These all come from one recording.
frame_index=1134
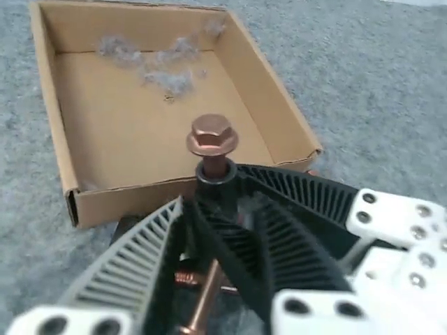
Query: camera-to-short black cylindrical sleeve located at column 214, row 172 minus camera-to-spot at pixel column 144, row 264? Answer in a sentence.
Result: Depth-wise, the short black cylindrical sleeve located at column 214, row 172 exceeds the spot at pixel column 144, row 264 by 1.1 inches.
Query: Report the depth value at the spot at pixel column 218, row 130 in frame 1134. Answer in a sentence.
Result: The distance between the lens and the spot at pixel column 218, row 130 in frame 1134 is 4.3 inches.
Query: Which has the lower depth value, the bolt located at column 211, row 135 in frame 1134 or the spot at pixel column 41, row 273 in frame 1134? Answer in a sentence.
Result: Of the bolt located at column 211, row 135 in frame 1134 and the spot at pixel column 41, row 273 in frame 1134, the camera is closer to the bolt located at column 211, row 135 in frame 1134.
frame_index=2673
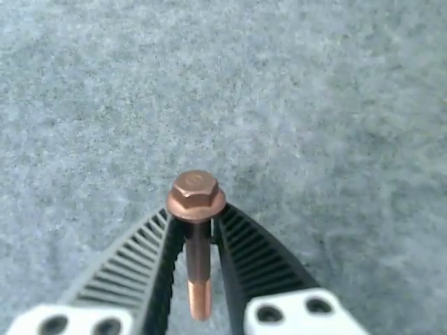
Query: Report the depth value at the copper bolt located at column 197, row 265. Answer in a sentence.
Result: The depth of the copper bolt located at column 197, row 265 is 4.6 inches.
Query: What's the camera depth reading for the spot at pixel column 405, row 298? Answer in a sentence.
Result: The z-distance from the camera to the spot at pixel column 405, row 298 is 5.7 inches.
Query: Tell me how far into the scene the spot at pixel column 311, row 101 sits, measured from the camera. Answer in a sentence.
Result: The estimated depth of the spot at pixel column 311, row 101 from the camera is 6.1 inches.
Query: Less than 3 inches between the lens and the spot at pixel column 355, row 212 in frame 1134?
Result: No.
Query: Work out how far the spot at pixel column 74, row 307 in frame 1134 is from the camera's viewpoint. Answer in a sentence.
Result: The spot at pixel column 74, row 307 in frame 1134 is at a depth of 3.0 inches.
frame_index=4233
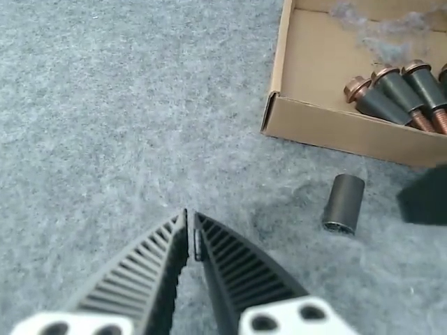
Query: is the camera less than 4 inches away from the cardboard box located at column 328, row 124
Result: No.
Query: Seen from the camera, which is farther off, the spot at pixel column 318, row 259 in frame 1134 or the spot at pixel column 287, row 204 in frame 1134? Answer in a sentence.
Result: Comparing the spot at pixel column 287, row 204 in frame 1134 and the spot at pixel column 318, row 259 in frame 1134, the more distant object is the spot at pixel column 287, row 204 in frame 1134.
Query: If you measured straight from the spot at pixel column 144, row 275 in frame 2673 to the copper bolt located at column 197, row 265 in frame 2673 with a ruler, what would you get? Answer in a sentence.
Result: The straight-line distance between the spot at pixel column 144, row 275 in frame 2673 and the copper bolt located at column 197, row 265 in frame 2673 is 1.3 inches.
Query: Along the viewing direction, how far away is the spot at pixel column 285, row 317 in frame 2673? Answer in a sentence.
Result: The depth of the spot at pixel column 285, row 317 in frame 2673 is 2.7 inches.
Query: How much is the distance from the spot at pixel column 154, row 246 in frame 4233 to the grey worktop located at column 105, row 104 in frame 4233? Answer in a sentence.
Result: In the real scene, the spot at pixel column 154, row 246 in frame 4233 and the grey worktop located at column 105, row 104 in frame 4233 are separated by 5.6 inches, point to point.
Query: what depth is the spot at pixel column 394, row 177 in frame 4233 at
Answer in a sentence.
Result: In camera coordinates, the spot at pixel column 394, row 177 in frame 4233 has a depth of 7.7 inches.
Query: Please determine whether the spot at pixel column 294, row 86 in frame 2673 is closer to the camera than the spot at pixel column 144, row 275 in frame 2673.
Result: No.
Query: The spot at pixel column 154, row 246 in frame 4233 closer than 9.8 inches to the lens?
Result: Yes.
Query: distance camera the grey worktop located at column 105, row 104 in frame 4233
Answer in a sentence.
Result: The grey worktop located at column 105, row 104 in frame 4233 appears at a camera distance of 8.5 inches.
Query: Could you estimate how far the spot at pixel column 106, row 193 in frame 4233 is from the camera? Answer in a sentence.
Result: From where the picture was taken, the spot at pixel column 106, row 193 in frame 4233 is about 7.4 inches away.
